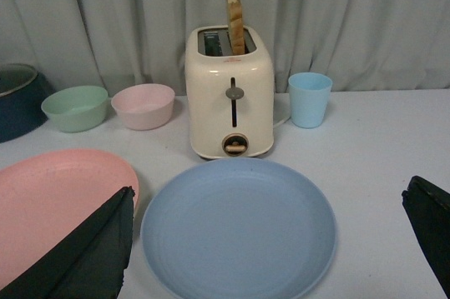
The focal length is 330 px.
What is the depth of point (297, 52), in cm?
66.1
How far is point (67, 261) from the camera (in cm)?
7.2
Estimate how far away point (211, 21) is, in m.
0.613
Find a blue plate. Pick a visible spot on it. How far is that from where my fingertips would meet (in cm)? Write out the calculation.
Where the fingertips would meet: at (255, 188), depth ≈ 10.0 cm
Blue plate: at (239, 231), depth ≈ 40.3 cm
Forward = object depth − fingertip depth = 40.3 − 10.0 = 30.3 cm
Right of the fingertips ≈ 0.4 cm
Down from the fingertips ≈ 12.1 cm
Total distance = √(forward² + right² + down²) = √(30.3² + 0.4² + 12.1²) = 32.6 cm
